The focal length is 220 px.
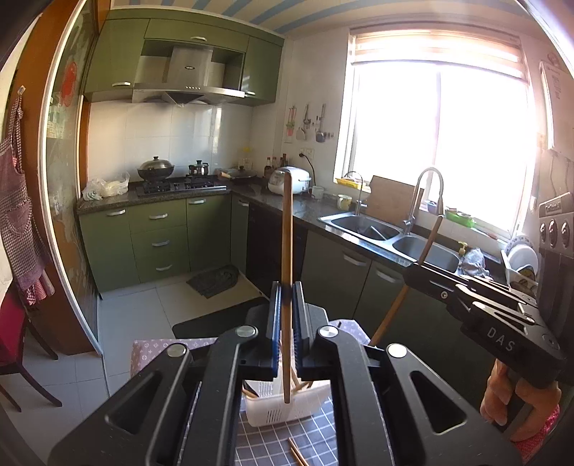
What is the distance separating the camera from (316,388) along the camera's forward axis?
0.818 ft

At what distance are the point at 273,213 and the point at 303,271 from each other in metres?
0.41

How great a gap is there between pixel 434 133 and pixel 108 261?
245.9 cm

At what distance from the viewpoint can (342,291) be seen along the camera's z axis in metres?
1.06

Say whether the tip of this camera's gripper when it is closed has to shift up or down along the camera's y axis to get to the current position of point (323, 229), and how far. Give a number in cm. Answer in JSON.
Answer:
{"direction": "up", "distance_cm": 6.2}

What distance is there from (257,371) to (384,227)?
131.9 centimetres

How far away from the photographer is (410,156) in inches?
48.97

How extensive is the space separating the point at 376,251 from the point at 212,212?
1.33m

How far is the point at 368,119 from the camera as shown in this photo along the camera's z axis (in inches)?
56.08

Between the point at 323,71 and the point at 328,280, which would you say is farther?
the point at 323,71

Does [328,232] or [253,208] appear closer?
[328,232]

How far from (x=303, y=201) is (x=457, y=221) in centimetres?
107.1

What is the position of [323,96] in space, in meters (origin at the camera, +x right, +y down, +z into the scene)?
(0.318, -1.150, 1.556)

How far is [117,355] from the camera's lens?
92.5 centimetres

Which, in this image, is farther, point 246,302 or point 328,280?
point 246,302

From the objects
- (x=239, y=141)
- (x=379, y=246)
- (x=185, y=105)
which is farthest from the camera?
(x=239, y=141)

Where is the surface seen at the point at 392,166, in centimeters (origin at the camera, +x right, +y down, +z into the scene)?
(75.0, -47.8, 136.0)

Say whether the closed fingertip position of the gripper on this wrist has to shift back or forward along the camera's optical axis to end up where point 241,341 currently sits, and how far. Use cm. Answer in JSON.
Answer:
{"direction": "back", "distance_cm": 5.8}

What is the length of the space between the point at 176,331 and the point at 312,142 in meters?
1.81

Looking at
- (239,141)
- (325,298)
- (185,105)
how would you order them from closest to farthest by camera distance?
1. (325,298)
2. (185,105)
3. (239,141)

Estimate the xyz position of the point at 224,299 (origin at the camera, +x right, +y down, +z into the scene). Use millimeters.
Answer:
(-484, 517, 1665)

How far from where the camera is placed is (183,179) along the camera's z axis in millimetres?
1816

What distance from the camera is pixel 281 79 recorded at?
1.77 meters

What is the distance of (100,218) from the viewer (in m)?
1.14

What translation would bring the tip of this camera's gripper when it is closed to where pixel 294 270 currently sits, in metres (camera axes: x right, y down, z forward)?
(0.059, 0.184, 1.207)

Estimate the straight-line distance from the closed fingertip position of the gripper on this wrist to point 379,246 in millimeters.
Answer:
915

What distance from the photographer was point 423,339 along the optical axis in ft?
2.38
